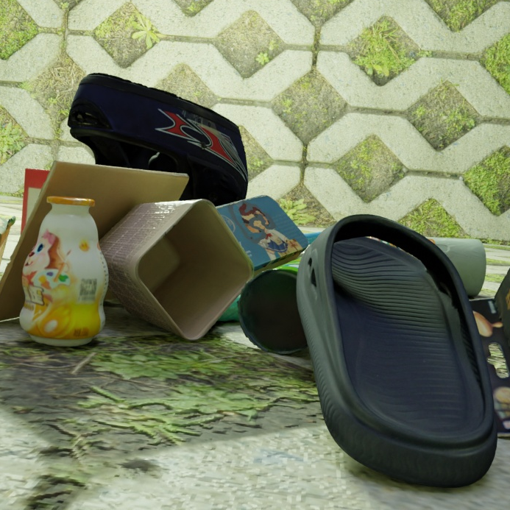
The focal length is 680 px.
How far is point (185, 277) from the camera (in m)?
0.54
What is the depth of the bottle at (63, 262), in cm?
50.4
